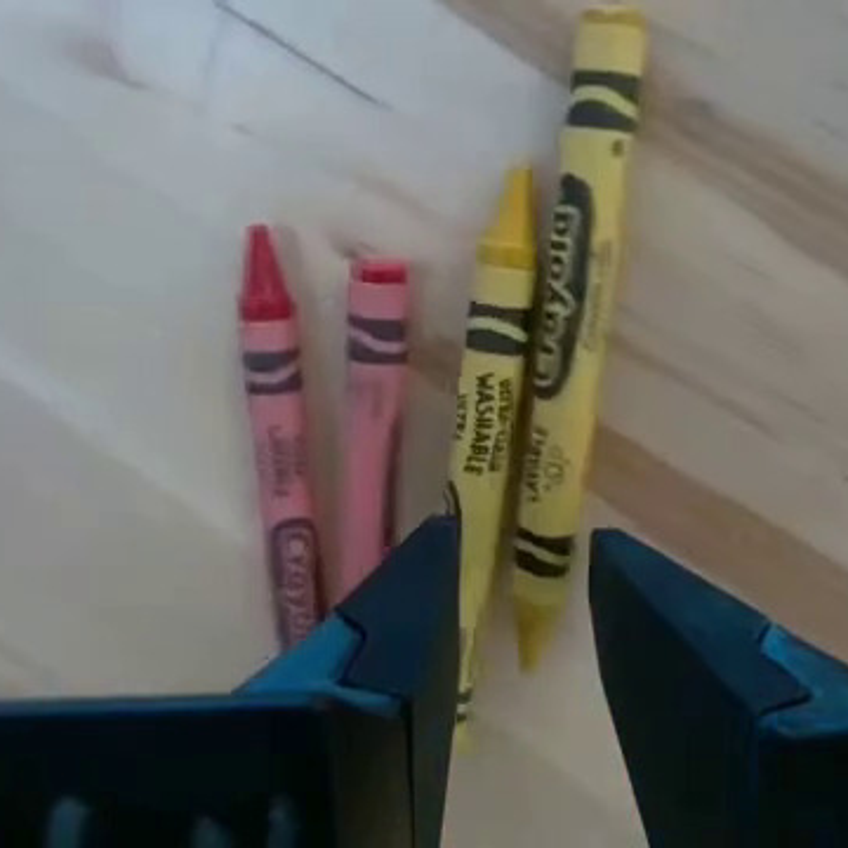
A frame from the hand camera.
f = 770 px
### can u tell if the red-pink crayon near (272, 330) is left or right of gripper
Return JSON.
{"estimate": "left"}

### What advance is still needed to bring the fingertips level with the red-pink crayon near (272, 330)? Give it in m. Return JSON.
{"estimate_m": 0.014}

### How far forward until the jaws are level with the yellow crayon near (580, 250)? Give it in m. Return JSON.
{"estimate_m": 0.006}

